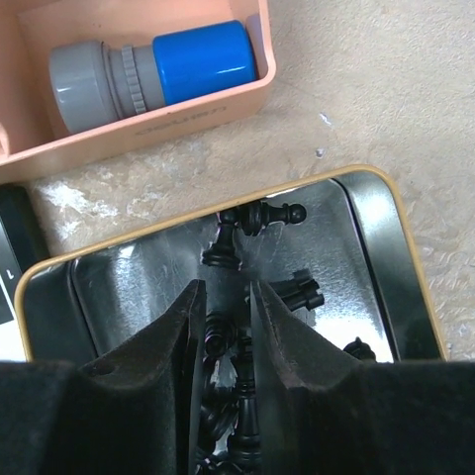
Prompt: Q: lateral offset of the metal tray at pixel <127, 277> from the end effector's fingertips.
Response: left by 4 centimetres

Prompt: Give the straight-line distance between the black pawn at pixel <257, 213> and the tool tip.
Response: 3 centimetres

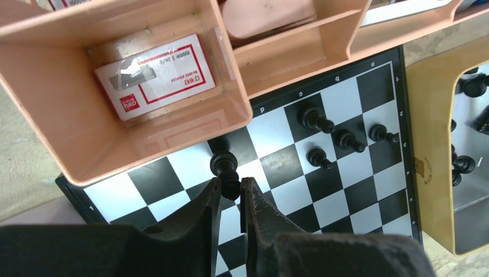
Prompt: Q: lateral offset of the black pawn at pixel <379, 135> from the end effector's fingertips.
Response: right by 12 centimetres

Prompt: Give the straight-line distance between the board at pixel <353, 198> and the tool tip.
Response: 14 centimetres

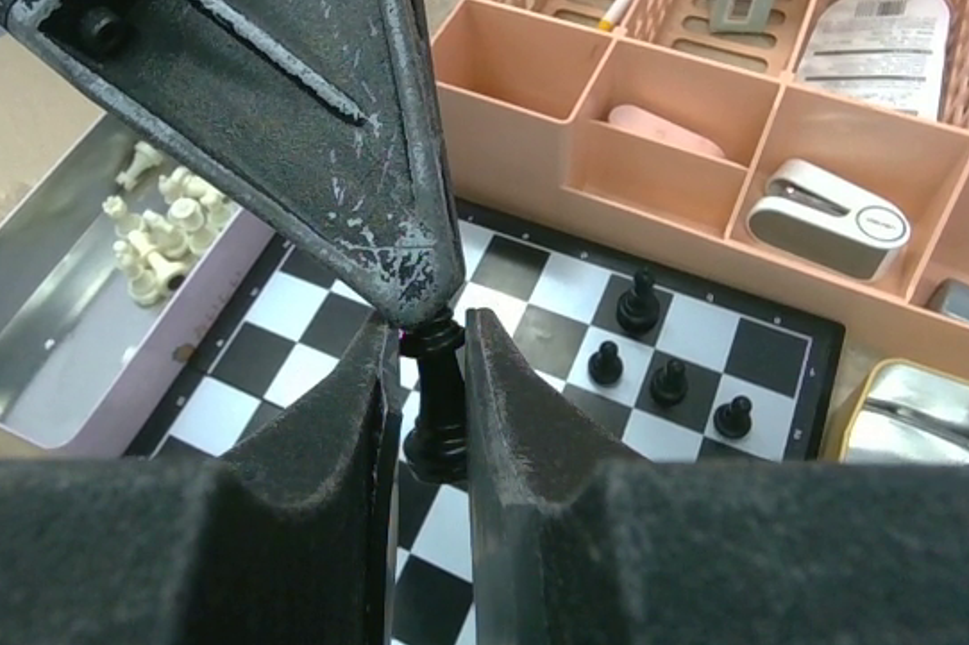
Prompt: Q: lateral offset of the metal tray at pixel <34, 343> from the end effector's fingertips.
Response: left by 21 centimetres

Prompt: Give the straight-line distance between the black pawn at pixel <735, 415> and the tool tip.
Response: 23 centimetres

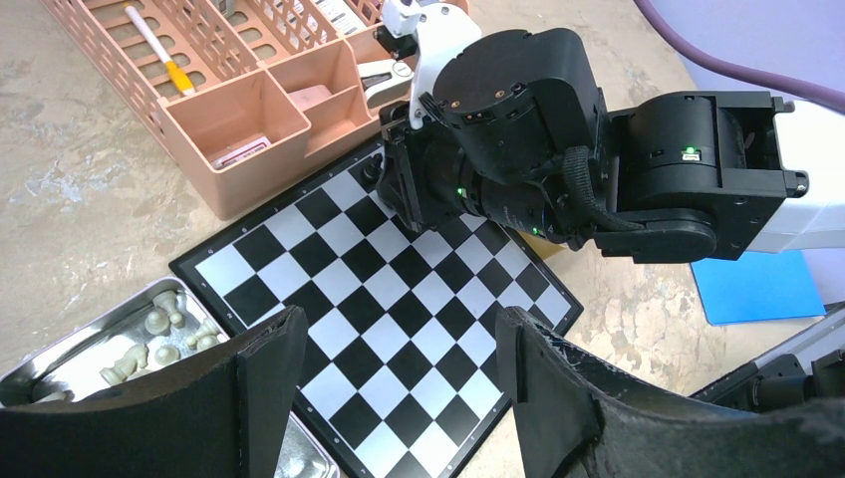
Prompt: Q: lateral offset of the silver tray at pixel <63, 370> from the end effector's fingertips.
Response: left by 24 centimetres

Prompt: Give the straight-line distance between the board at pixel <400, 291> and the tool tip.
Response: 24 centimetres

